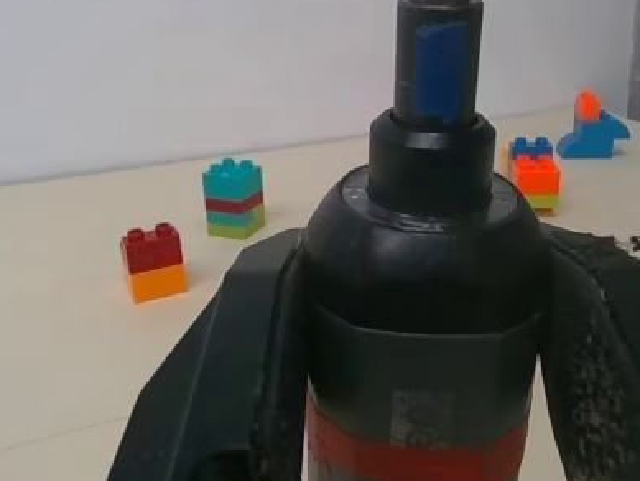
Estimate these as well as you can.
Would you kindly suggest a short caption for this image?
Gripper and colourful toy bricks on a table
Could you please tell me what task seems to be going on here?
The gripper seems to be holding or handling a dark cylindrical object above a table with toy bricks on it.
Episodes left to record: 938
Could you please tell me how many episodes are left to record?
There are 938 episodes left to record.
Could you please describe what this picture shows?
A black gripper holding a dark cylindrical object with a red band is seen close up over a pale table, with several stacks of colourful toy bricks behind it against a white wall.
Say how far the point at <422, 287> is from the point at <594, 407>. Use millimetres. Answer in a sentence.
That's roughly 23 mm.
Camera-to-point at <242, 318> range in millimetres? Tell me briefly.
Maybe 73 mm.
